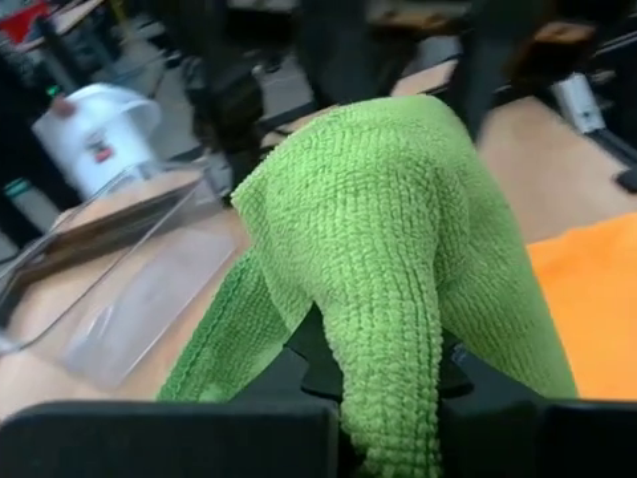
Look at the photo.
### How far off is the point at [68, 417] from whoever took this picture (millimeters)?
35 millimeters

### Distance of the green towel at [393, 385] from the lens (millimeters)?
61 millimeters

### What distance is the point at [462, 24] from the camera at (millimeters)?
194 millimeters

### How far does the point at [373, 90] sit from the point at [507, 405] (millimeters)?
157 millimeters

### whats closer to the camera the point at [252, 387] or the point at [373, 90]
the point at [252, 387]

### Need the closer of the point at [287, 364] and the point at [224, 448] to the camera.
the point at [224, 448]

